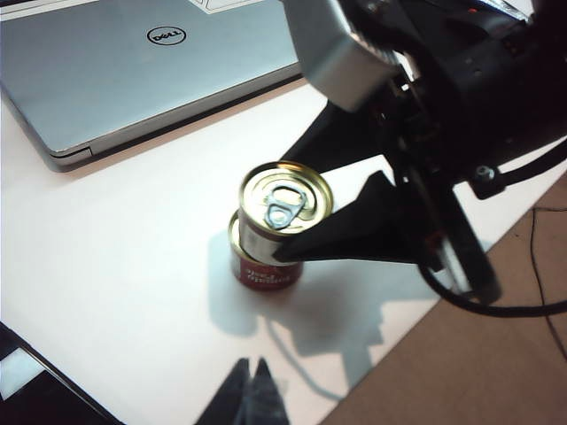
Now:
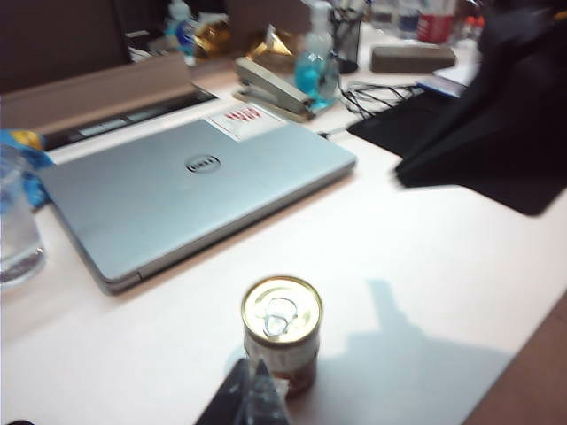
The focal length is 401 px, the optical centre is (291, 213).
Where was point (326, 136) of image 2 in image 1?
hidden
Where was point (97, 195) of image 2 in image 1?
[41, 60]
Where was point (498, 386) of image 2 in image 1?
hidden
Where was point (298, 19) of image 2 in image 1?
out of view
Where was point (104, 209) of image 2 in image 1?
[48, 76]
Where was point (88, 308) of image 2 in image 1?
[31, 183]
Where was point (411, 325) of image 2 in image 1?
hidden
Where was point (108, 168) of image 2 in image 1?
[54, 31]
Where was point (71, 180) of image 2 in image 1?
[10, 42]
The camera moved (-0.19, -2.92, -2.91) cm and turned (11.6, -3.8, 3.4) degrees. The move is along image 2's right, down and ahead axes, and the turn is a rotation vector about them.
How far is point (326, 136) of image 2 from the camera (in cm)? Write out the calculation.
Match in image 1: hidden, so can't triangulate
Depth ≈ 56.9 cm
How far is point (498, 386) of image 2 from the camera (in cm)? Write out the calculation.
Match in image 1: hidden, so can't triangulate
Depth ≈ 29.7 cm
